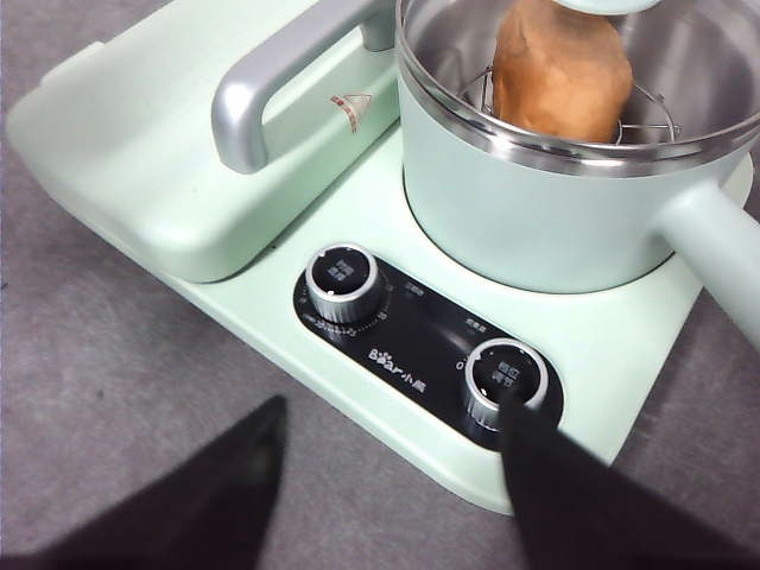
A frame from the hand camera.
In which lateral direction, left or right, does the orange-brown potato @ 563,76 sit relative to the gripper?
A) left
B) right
B)
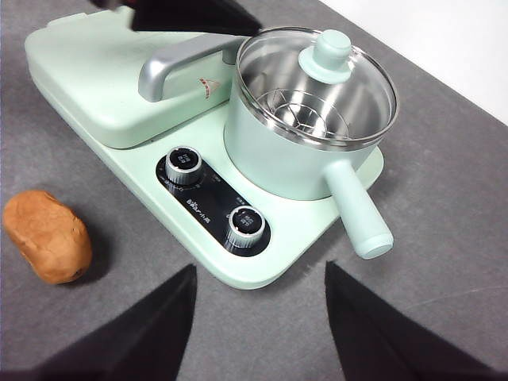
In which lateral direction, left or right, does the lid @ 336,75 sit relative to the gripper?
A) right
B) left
A)
